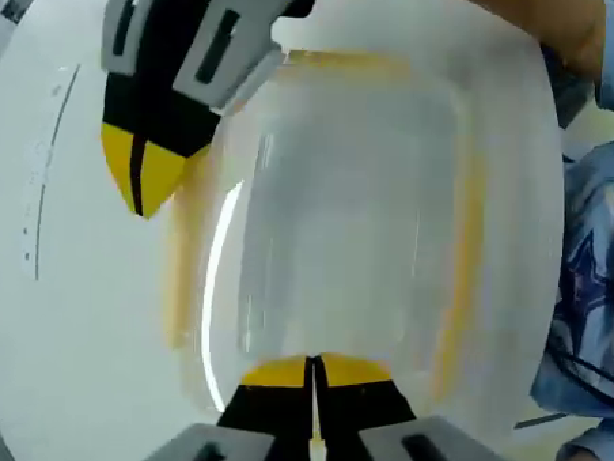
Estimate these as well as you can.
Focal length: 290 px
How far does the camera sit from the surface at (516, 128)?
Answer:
The surface at (516, 128) lies at roughly 18.5 centimeters from the camera.
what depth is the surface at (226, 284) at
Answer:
The z-distance from the camera to the surface at (226, 284) is 21.0 centimeters.
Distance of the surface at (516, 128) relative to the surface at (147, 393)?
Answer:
The estimated distance from the surface at (516, 128) to the surface at (147, 393) is 42.0 centimeters.
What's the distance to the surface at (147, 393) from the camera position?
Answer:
The surface at (147, 393) lies at roughly 21.8 centimeters from the camera.
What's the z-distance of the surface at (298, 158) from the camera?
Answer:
Seen from the camera, the surface at (298, 158) lies at a depth of 20.6 centimeters.
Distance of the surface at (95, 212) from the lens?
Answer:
The surface at (95, 212) lies at roughly 23.0 centimeters from the camera.
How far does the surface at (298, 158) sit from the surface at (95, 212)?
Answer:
The real-world distance between the surface at (95, 212) and the surface at (298, 158) is approximately 21.0 centimeters.
